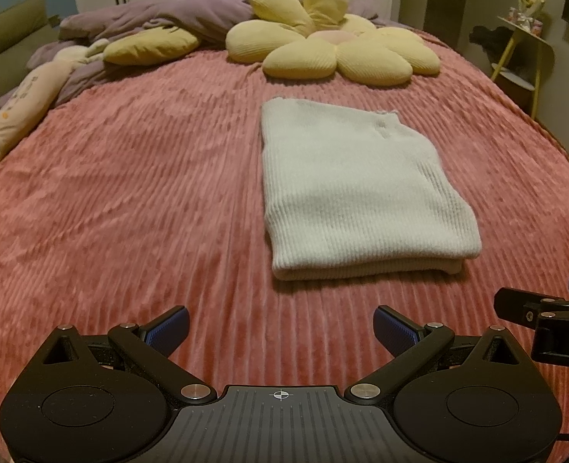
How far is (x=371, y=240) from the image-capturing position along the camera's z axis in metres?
0.232

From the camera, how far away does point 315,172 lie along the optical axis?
26.9 centimetres

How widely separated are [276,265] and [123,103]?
54.9cm

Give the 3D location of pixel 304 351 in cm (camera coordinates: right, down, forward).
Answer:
(1.6, 9.3, 21.1)

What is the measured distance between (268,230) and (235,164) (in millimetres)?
135

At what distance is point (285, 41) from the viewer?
22.36 inches

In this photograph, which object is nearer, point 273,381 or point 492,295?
point 273,381

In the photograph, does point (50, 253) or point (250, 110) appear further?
point (250, 110)

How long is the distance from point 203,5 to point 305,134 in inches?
26.13

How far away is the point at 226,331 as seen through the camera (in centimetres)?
22.2

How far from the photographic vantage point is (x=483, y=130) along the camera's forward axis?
1.298ft

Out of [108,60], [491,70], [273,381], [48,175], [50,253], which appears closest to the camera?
[273,381]

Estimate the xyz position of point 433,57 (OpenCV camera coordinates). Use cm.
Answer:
(35.7, -41.8, 52.8)

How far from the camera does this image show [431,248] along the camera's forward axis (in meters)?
0.225

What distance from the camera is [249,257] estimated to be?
266 millimetres

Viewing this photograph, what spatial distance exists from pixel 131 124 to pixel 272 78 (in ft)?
0.956

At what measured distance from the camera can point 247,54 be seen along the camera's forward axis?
1.879 ft

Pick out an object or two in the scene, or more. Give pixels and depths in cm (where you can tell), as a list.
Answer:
- long cream plush toy (17,107)
- pink ribbed plush blanket (125,215): 31.3 cm
- white ribbed knit garment (360,192): 25.4 cm
